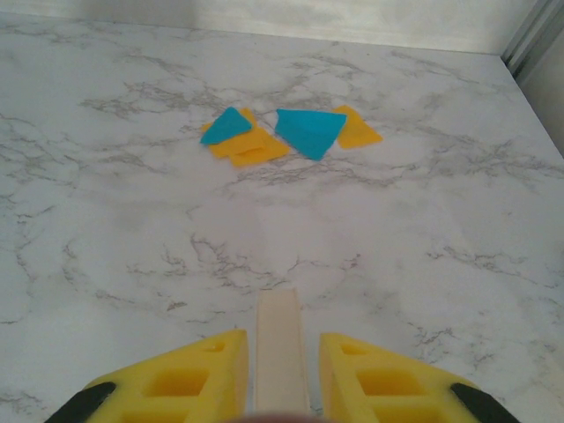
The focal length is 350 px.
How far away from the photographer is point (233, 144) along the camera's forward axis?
0.362 meters

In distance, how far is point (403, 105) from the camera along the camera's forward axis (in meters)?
0.428

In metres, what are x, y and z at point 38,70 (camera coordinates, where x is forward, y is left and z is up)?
(0.400, 0.283, 0.167)

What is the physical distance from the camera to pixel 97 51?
1.410 feet

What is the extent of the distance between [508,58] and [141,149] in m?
0.534

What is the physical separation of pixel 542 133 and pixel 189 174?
427 millimetres

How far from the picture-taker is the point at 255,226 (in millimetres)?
312

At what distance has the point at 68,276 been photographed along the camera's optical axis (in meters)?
0.270

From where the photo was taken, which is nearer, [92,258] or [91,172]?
[92,258]

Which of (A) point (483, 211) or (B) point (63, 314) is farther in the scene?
(A) point (483, 211)

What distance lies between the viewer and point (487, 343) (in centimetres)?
27.3

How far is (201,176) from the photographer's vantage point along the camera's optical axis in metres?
0.338

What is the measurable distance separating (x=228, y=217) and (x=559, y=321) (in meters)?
0.296

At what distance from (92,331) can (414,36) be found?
1.744 ft

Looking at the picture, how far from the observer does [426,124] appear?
1.354ft

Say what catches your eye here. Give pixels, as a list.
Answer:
- pale stick [279,330]

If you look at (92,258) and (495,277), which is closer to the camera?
(92,258)

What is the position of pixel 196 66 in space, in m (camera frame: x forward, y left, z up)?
(0.432, 0.107, 0.185)
